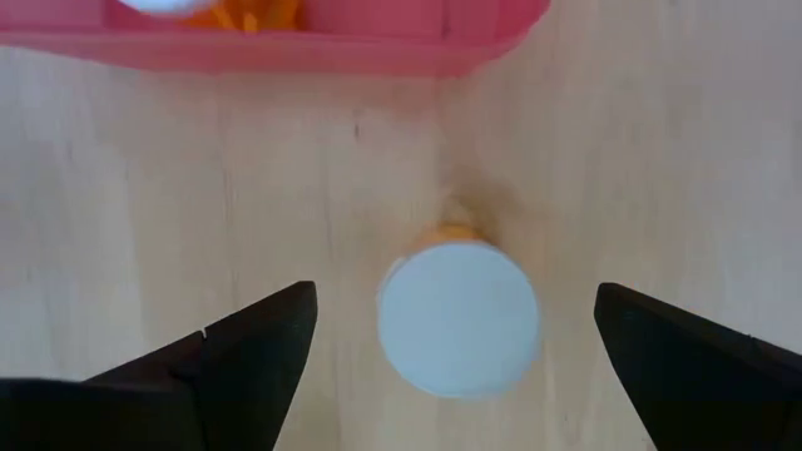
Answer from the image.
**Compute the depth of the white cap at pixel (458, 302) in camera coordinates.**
~0.113 m

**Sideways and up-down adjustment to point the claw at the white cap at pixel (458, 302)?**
right: 0.005 m, then down: 0.003 m

